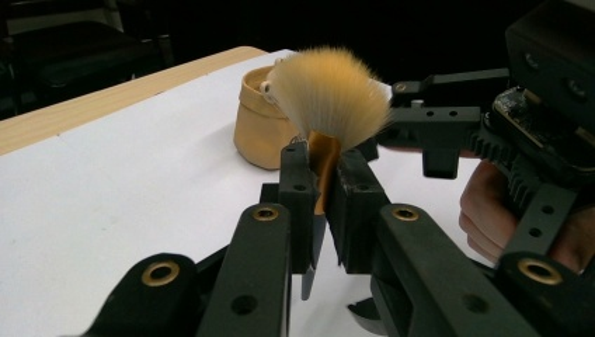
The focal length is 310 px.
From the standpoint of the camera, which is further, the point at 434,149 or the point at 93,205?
the point at 93,205

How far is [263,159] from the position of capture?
0.294 m

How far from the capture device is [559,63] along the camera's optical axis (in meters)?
0.109

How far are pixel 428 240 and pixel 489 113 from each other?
0.357ft

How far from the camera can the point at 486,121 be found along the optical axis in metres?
0.138

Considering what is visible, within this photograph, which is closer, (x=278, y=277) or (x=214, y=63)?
(x=278, y=277)

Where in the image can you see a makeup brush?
(330, 96)

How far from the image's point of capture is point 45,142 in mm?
300

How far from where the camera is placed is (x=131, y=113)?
0.355 metres

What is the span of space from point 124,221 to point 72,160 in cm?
10.0

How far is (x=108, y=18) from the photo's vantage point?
55.67 inches

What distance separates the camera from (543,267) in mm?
56

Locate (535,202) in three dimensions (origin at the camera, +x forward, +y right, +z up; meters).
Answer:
(0.107, 0.084, -0.012)

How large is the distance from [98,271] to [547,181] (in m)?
0.257

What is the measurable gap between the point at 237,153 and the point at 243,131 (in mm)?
39

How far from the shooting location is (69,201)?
25.0 centimetres

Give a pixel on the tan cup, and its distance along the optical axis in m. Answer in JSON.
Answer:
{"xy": [256, 127], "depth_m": 0.278}

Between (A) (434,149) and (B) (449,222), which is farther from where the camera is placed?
(B) (449,222)

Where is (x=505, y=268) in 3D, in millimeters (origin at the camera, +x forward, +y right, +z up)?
(56, 39, -19)
